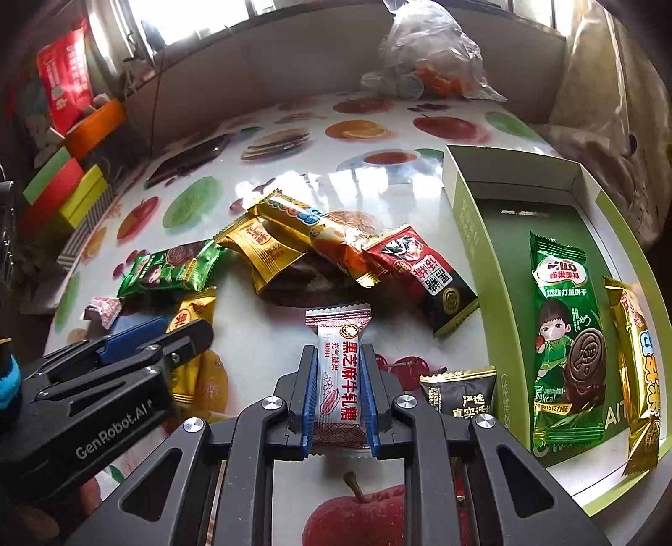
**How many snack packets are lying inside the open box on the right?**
There are two packets inside the open box.

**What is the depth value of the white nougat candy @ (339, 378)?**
I'd say 10.5 cm.

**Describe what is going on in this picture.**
A black gripper is positioned around a small red and white candy packet on a table. Other wrapped snacks in green, yellow, red and black are scattered nearby, and an open cardboard box on the right holds some too. A clear plastic bag and a stack of colorful containers sit toward the back and left.

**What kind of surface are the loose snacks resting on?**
A shiny white table covering printed with food pictures

